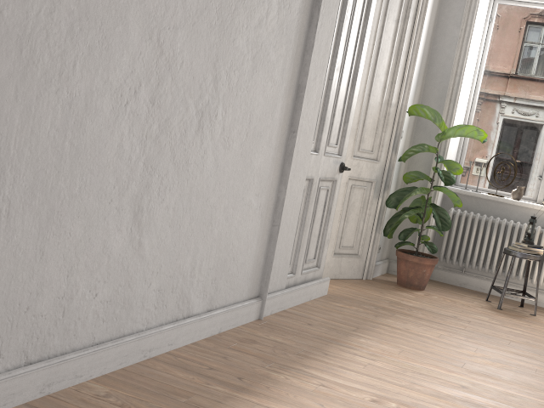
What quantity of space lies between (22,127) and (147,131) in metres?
0.73

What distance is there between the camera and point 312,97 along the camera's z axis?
4.79 m

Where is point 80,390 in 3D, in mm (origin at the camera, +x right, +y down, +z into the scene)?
(-767, 748, 3025)

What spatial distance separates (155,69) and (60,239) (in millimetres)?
826

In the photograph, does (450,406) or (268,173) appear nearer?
(450,406)

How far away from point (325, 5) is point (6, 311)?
113 inches

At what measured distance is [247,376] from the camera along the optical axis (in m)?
3.56

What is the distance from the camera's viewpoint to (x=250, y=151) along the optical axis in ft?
13.6

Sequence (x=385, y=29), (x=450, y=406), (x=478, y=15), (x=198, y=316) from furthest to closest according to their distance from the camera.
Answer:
1. (x=478, y=15)
2. (x=385, y=29)
3. (x=198, y=316)
4. (x=450, y=406)

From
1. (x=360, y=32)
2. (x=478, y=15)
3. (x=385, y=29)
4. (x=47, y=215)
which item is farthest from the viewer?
(x=478, y=15)

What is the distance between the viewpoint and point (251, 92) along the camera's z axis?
158 inches

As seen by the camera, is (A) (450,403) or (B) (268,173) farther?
(B) (268,173)

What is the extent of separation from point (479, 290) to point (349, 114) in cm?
271

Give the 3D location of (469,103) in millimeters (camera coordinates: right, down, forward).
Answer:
(1979, -1008, 7519)

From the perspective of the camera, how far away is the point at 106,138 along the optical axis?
2981 mm

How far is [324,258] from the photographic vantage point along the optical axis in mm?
5729

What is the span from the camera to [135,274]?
11.0 ft

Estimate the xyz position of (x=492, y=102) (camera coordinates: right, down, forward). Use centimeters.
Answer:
(220, -101, 747)

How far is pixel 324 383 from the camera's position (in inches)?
144

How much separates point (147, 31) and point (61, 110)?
1.87ft

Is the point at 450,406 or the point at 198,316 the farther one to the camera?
the point at 198,316

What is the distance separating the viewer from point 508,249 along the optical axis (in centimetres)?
659

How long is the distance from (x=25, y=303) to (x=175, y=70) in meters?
1.20
